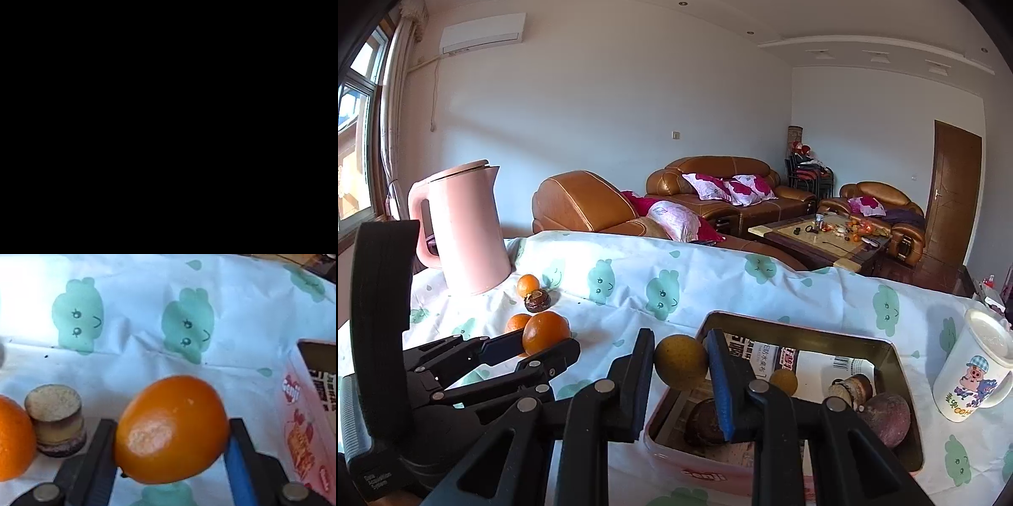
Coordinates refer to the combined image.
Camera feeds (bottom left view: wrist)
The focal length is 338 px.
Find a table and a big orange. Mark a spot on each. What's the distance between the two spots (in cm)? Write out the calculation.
Table: pixel (126, 319), depth ≈ 27.5 cm
Big orange: pixel (171, 430), depth ≈ 9.8 cm
Offset across the image ≈ 5.8 cm
Depth offset = 27.5 - 9.8 = 17.7 cm
Total distance = √(offset across the image² + depth offset²) = √(5.8² + 17.7²) = 18.6 cm
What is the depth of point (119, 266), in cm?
28.2
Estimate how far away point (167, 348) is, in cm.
27.4
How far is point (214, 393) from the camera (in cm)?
10.8
